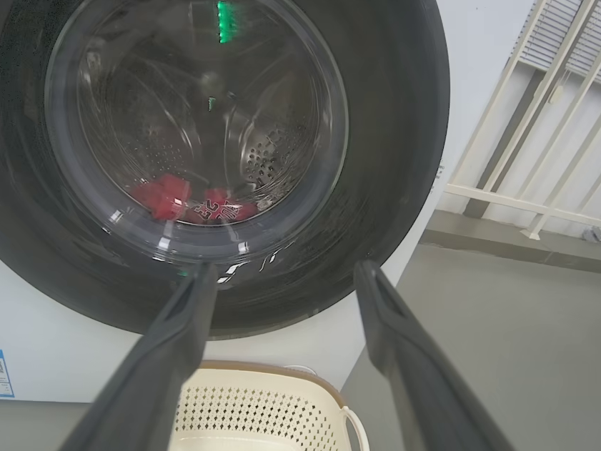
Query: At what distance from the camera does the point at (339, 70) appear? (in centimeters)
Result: It's 34.1 cm away.
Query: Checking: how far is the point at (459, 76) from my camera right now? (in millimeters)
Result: Maybe 387 mm.
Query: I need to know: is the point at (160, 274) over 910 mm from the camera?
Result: No.
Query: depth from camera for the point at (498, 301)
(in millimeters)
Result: It's about 1262 mm away.
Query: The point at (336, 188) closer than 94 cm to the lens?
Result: Yes.
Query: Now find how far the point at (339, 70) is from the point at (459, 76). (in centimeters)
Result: Straight line: 14.3 cm.
